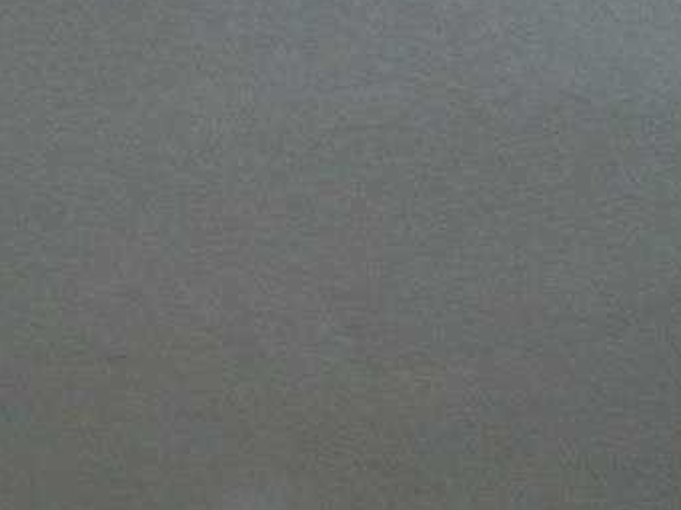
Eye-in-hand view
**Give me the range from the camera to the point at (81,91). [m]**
0.136m

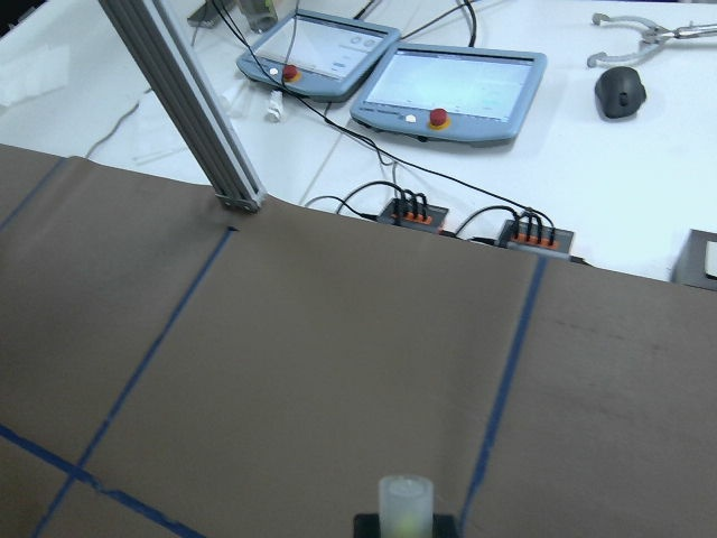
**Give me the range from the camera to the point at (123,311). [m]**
0.710m

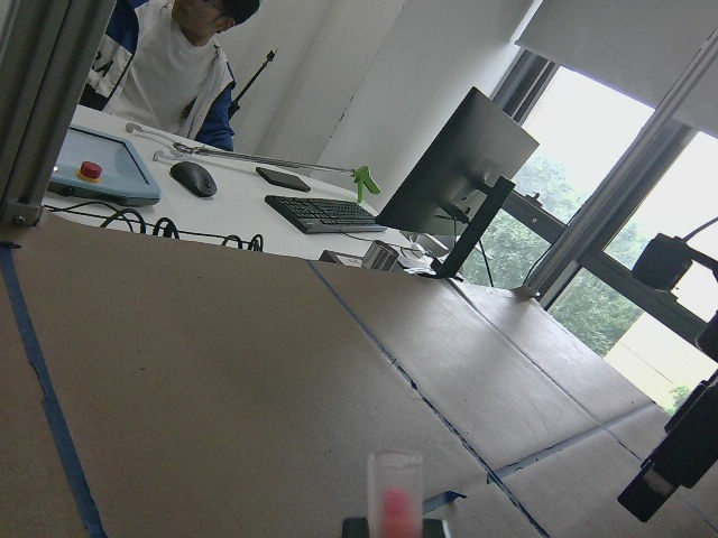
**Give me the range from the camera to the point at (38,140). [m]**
0.444m

